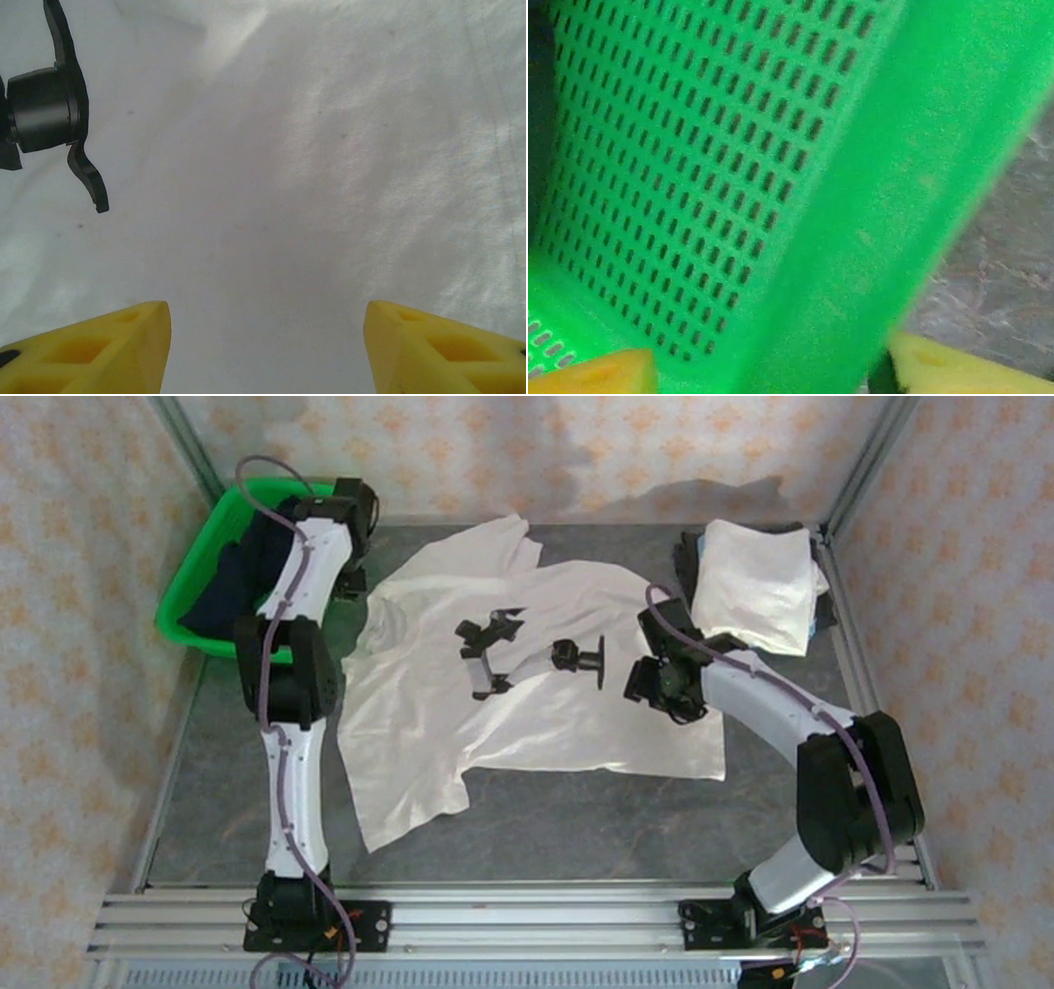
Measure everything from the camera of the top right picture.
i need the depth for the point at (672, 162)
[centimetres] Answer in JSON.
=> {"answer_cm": 17.5}
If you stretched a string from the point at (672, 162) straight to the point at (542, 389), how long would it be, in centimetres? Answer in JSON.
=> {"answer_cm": 11.0}
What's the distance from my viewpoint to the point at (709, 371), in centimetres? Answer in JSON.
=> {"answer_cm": 17.6}
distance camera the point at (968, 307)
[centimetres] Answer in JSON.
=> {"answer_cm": 16.1}
